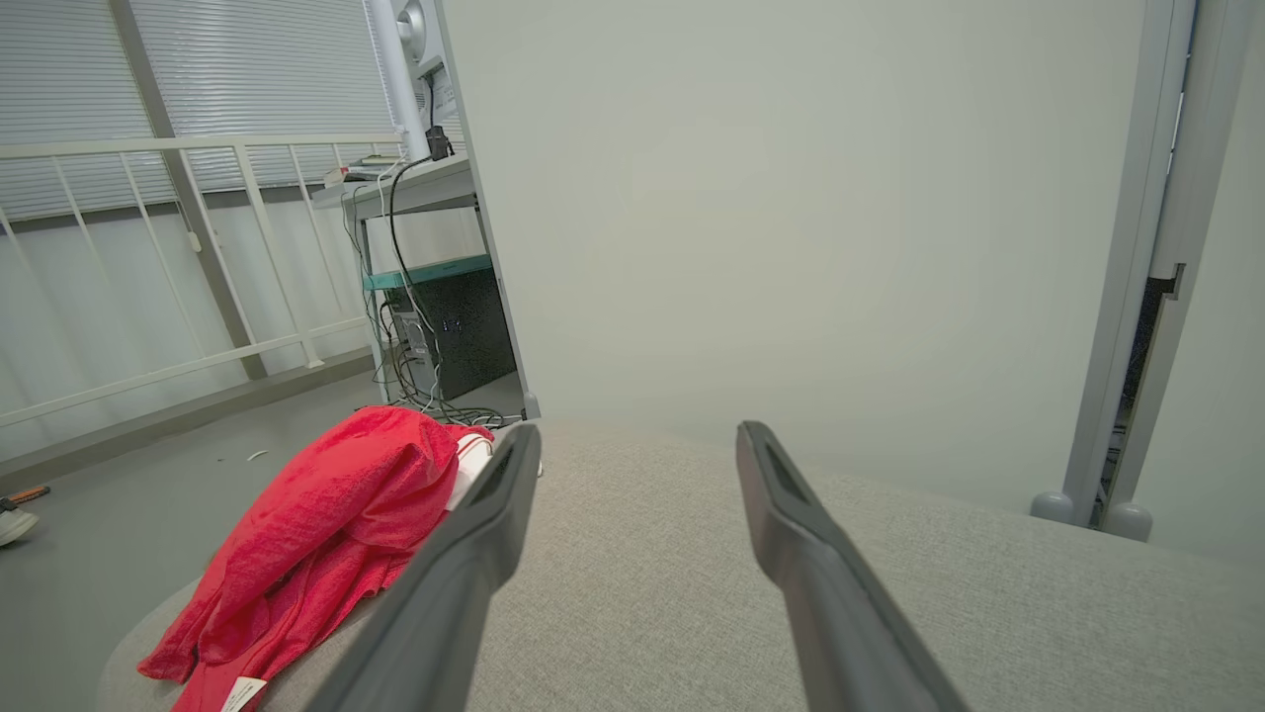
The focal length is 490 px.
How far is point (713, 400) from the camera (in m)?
0.791
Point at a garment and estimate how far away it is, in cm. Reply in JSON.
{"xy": [327, 537], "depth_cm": 33.2}
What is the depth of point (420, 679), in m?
0.061
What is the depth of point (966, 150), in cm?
49.3
